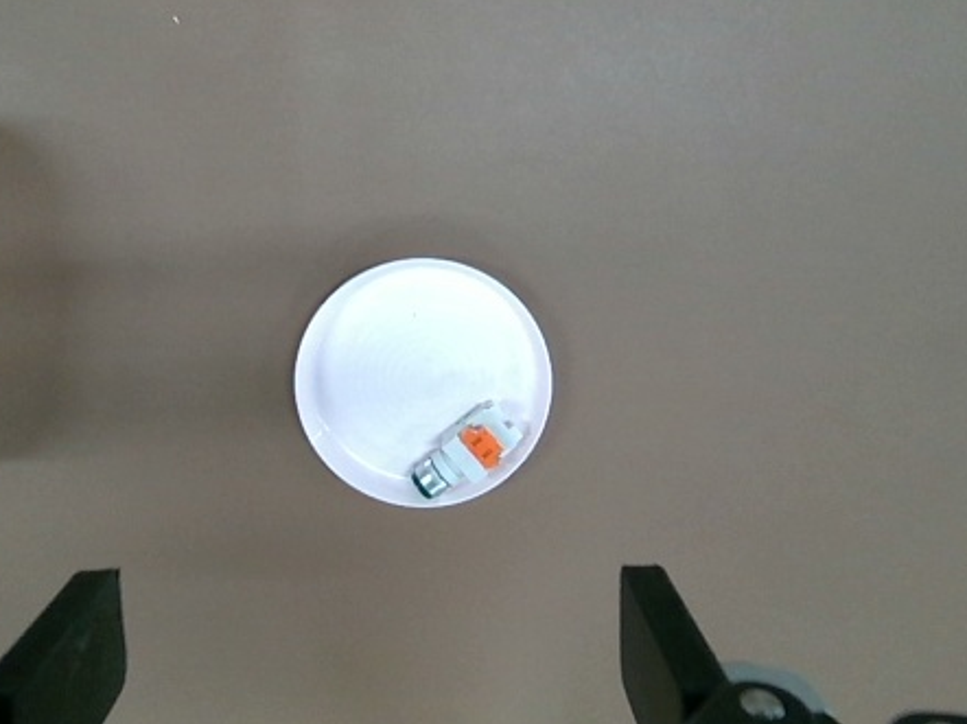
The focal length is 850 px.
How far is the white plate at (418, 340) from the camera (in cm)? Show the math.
Real span ≈ 18.4 cm
Edges: (296, 382), (550, 382)
Apparent span = 550 − 296 = 254 px
Depth = focal length × real span ÷ apparent span = 850 × 18.4 ÷ 254 = 61.6 cm
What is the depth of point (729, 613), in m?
0.648
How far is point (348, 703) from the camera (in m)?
0.665
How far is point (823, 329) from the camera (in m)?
0.615
